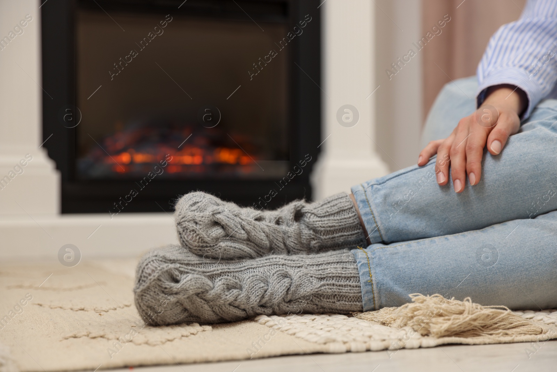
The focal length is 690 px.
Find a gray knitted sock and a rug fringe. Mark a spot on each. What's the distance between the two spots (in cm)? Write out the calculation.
Gray knitted sock: at (244, 285), depth ≈ 84.4 cm
Rug fringe: at (453, 318), depth ≈ 80.1 cm
Difference across the image ≈ 24.7 cm
Depth difference = 84.4 - 80.1 = 4.3 cm
Straight-line distance = sqrt(difference across the image^2 + depth difference^2) = sqrt(24.7^2 + 4.3^2) = 25.1 cm
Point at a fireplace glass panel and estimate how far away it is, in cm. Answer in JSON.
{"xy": [180, 97], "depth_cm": 200.7}
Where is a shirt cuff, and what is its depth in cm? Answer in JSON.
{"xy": [513, 80], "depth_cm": 97.5}
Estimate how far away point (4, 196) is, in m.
1.706
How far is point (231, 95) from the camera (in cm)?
205.0
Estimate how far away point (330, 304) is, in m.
0.877
